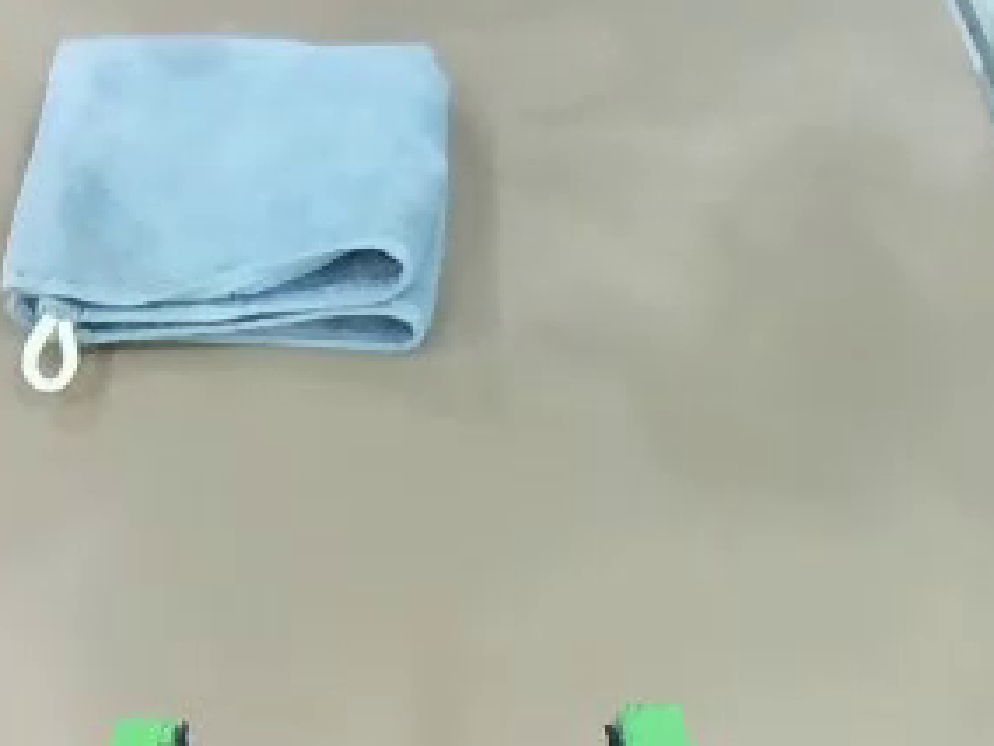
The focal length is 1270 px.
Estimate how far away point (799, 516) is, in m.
0.473
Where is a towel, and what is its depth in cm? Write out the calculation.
Pixel: (229, 187)
Edges: (15, 215), (442, 215)
Size in pixels = 442 - 15 = 427 px
Real size ≈ 18.8 cm
Depth = focal length * real size / size in pixels = 1270 * 18.8 / 427 = 55.9 cm
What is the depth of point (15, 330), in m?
0.512
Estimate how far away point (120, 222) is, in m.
0.541
